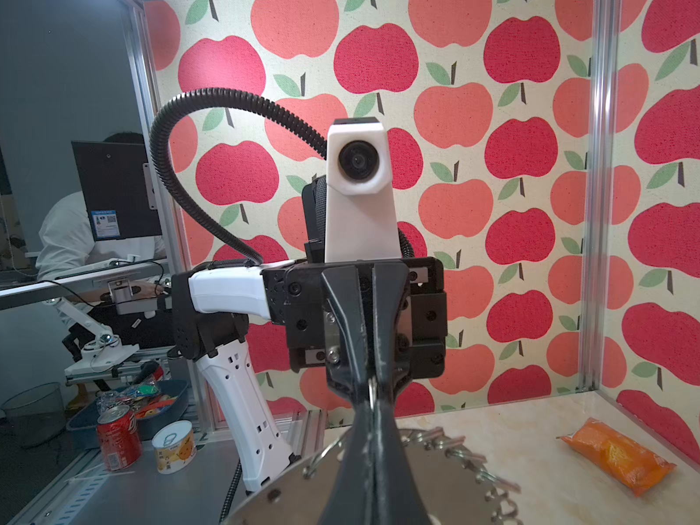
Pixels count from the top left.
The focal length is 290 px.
Operator: What distance is point <445, 21> from the camera at? Measure in inches.
Robot: 24.5 in
Operator: What's the camera depth reading for point <649, 170>? Measure in inches.
Robot: 22.4 in
Operator: What's the z-distance of point <261, 215> from the camera? Measure in inches.
Robot: 28.3 in
Operator: From the camera, how far is point <677, 261>? Measure in inches.
Robot: 21.1 in
Operator: dist point <625, 131> to point <402, 61>? Measure in inches.
Robot: 20.8 in
Operator: From the viewpoint of this shot, is point <625, 131> under 20 in away?
Robot: no
